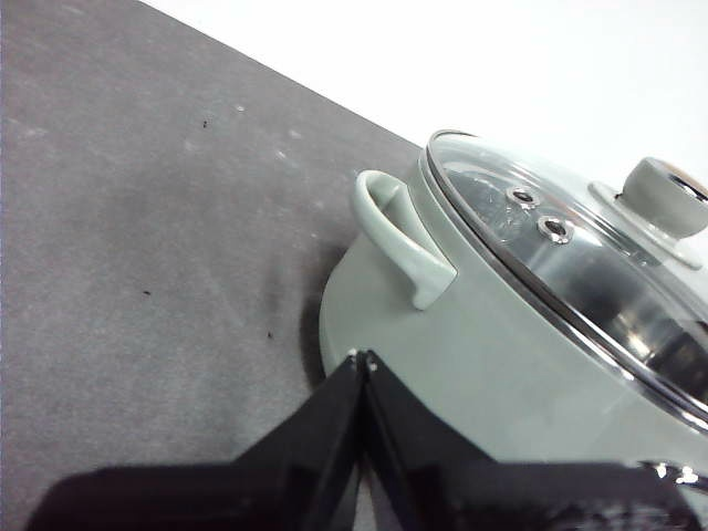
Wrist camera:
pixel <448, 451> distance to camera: 8 cm
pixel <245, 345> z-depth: 29 cm
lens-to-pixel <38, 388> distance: 21 cm
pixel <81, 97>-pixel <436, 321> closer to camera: Pixel <436, 321>
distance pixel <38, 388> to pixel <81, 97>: 28 cm
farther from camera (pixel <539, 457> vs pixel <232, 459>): Pixel <232, 459>
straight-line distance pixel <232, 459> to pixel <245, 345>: 7 cm
